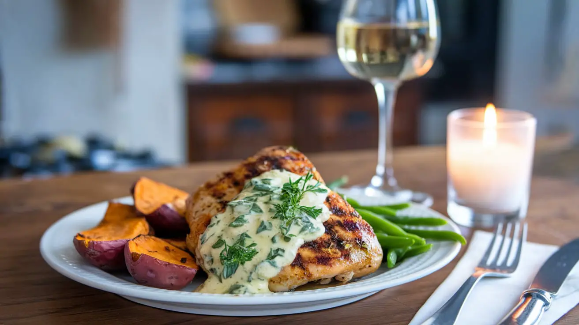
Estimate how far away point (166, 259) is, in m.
0.618
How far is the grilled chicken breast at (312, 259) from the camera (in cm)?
64.4
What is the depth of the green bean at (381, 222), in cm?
69.2
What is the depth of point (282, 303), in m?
0.616
